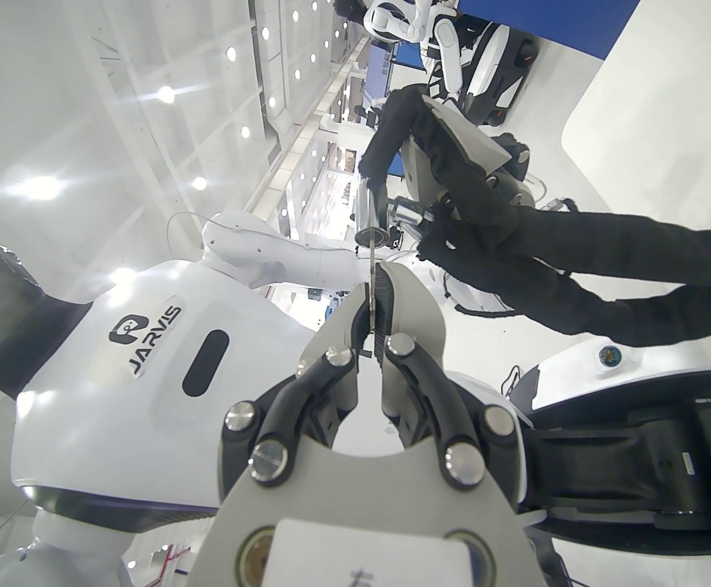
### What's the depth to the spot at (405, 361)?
3.2 inches

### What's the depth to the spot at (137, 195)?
118.1 inches

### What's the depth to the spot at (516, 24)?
30.5 inches

